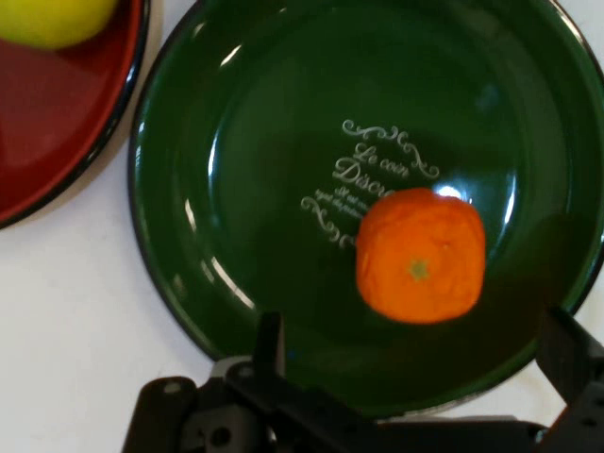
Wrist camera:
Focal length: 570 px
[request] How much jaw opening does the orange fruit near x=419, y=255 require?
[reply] About 57 millimetres.
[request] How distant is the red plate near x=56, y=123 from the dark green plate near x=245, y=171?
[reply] About 109 millimetres.
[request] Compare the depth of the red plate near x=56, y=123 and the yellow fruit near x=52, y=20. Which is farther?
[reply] The red plate.
